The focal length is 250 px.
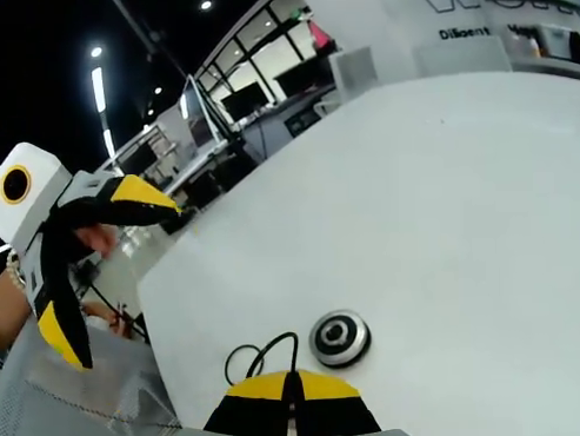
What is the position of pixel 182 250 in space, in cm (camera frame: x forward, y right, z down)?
(50.7, -23.5, 6.6)

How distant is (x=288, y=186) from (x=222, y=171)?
8.711ft

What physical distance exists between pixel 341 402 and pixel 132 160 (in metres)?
4.003

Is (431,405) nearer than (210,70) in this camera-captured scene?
Yes

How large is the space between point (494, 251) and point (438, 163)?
172mm

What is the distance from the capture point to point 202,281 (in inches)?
13.64

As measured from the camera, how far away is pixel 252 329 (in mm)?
220

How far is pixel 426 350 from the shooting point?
0.412 ft

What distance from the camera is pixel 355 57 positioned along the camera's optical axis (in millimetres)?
1403

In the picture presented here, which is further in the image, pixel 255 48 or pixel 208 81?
pixel 208 81

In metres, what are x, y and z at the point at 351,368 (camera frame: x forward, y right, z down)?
(0.144, 0.042, 0.101)

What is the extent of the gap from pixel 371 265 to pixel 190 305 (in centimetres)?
24.8

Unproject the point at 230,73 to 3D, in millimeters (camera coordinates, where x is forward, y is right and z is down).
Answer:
(3994, -1103, -2725)

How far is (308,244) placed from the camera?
0.285m

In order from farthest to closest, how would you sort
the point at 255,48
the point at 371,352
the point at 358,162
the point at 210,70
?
1. the point at 210,70
2. the point at 255,48
3. the point at 358,162
4. the point at 371,352

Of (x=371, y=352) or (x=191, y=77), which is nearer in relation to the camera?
(x=371, y=352)

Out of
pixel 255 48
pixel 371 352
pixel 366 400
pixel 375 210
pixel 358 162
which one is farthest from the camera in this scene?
pixel 255 48

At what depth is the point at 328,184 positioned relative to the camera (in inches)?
15.26

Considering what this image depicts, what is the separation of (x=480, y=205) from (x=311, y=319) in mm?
199

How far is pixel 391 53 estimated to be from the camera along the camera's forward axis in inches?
70.59

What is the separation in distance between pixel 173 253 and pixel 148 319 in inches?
8.00

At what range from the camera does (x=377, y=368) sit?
135 millimetres

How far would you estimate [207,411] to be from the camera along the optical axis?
15.9cm
